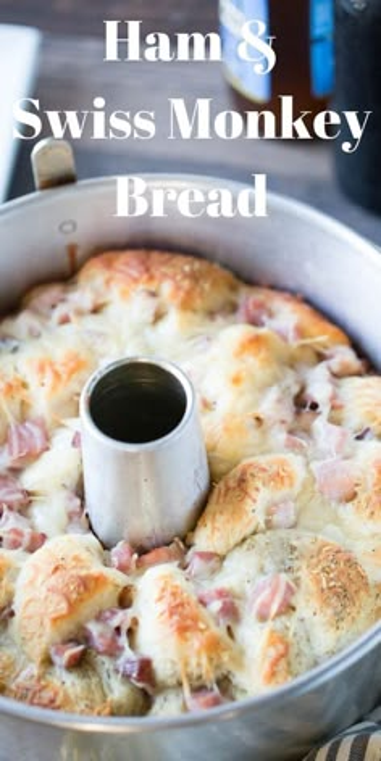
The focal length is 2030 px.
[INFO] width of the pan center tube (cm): 5.3
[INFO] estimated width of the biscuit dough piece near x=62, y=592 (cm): 3.7
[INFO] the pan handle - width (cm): 2.4
